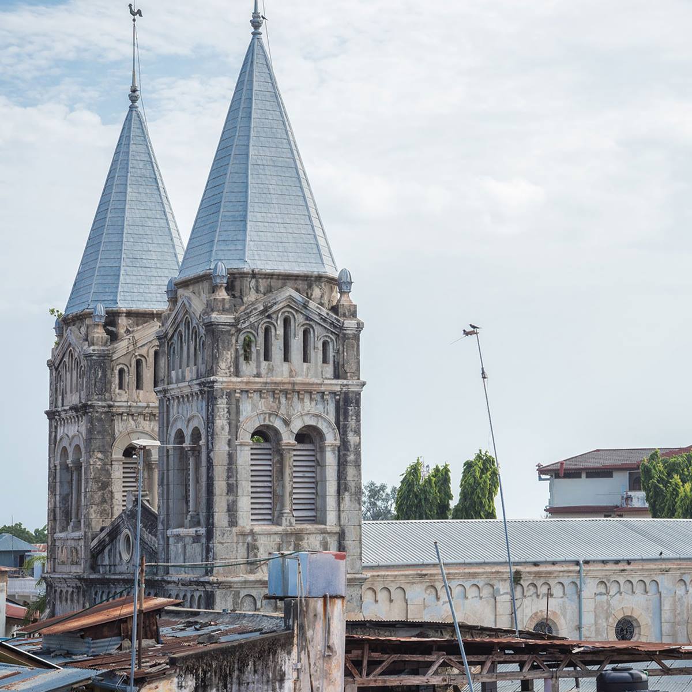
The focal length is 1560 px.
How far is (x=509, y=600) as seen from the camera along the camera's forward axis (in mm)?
54719

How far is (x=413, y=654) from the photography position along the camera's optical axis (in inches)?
1502

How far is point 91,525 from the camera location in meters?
57.8

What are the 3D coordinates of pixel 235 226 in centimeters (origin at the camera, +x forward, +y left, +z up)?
(5041, 358, 386)

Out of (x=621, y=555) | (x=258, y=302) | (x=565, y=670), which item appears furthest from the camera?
(x=621, y=555)

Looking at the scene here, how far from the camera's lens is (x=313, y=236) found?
50.8 metres

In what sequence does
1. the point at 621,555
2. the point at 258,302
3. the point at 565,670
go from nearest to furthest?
the point at 565,670 → the point at 258,302 → the point at 621,555

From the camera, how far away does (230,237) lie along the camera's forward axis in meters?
50.3

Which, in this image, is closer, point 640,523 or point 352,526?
point 352,526

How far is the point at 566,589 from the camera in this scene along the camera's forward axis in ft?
184

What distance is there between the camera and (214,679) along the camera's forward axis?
32.4 meters

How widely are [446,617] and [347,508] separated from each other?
20.7ft

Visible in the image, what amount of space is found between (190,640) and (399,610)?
53.5 ft

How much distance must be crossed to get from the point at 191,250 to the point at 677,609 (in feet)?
76.0

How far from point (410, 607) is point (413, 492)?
84.5ft

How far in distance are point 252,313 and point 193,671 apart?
18.4m

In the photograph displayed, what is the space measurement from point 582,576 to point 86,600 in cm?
1808

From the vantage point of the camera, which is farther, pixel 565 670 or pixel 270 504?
pixel 270 504

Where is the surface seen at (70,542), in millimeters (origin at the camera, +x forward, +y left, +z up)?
(59219, 10478, -7494)

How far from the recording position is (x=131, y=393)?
58594 mm

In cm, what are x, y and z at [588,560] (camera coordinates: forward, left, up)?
(5688, -886, -783)

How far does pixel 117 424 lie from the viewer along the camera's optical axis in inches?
2296
